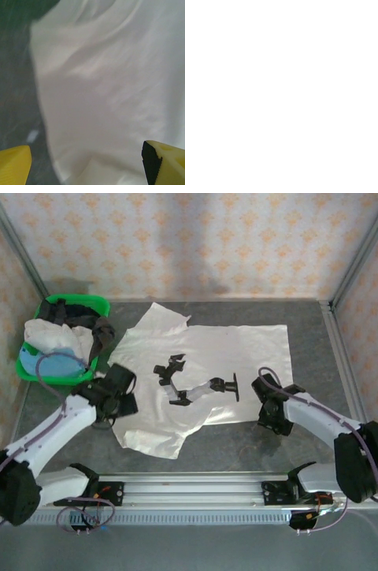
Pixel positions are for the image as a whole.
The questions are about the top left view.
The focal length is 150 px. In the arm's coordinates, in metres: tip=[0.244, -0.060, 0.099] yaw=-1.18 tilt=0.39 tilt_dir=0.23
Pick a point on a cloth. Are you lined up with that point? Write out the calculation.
Cloth: at (116, 85)
Spot straight below the gripper: (81, 117)
Gap right in the picture ≈ 0.042 m
Gap up in the picture ≈ 0.037 m
Picture right, in the arm's axes = (cos(yaw), sin(yaw)) = (cos(-1.18), sin(-1.18)) = (0.381, -0.925)
Picture up, in the arm's axes = (-sin(yaw), cos(yaw)) = (0.925, 0.381)
Move = gap right * picture right + gap up * picture up = 0.042 * (0.381, -0.925) + 0.037 * (0.925, 0.381) = (0.050, -0.025) m
New position = tip + move = (0.244, -0.060) + (0.050, -0.025) = (0.294, -0.085) m
Distance to move = sqrt(0.050^2 + (-0.025)^2) = 0.056 m
Lined up (within 0.02 m)? 0.056 >= 0.02, so no
